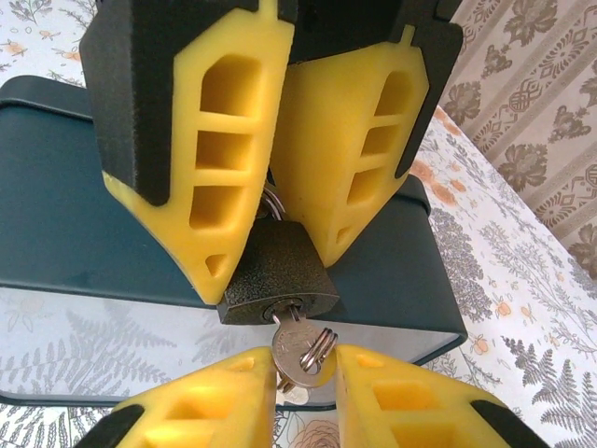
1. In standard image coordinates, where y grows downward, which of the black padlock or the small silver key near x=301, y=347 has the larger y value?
The small silver key.
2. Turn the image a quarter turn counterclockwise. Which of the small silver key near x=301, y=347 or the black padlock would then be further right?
The small silver key.
